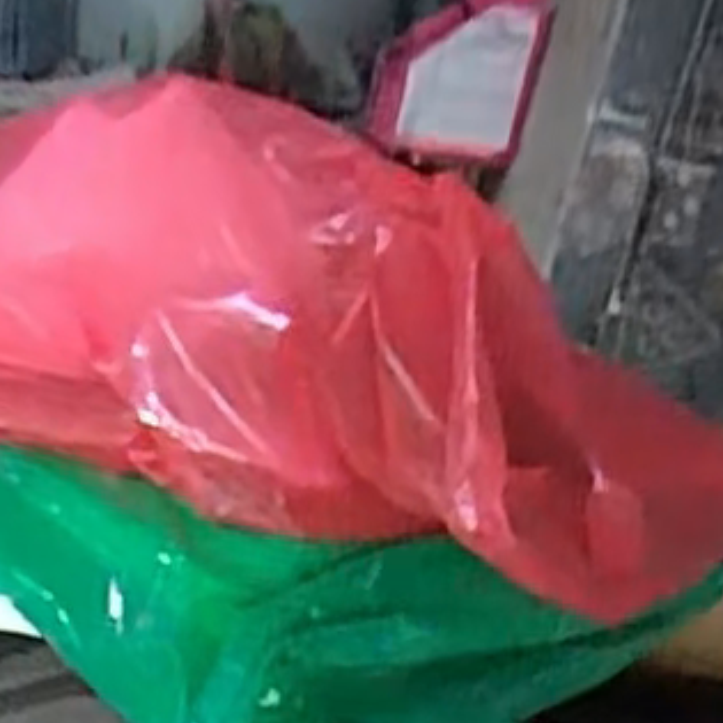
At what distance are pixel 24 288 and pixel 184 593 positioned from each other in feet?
0.682

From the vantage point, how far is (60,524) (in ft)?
2.341

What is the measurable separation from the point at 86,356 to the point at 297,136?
153 millimetres

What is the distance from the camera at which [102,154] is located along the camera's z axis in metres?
0.866

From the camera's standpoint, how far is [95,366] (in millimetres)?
760

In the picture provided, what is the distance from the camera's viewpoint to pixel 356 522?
746 mm

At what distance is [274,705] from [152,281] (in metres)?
0.218

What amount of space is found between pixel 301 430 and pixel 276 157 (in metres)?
0.154

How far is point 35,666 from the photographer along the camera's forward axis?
1242mm

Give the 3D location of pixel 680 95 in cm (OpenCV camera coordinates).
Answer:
(20.3, -16.8, 107.1)

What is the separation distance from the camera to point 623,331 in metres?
1.180

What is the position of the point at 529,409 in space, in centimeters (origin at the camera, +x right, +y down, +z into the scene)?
(7.8, 2.4, 75.3)

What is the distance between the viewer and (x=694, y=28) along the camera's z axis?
3.378 feet

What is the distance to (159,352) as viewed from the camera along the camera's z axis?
2.427 feet

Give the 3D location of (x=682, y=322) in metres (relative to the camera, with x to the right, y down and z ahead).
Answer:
(0.231, -0.026, 1.182)

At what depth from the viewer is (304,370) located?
28.04 inches
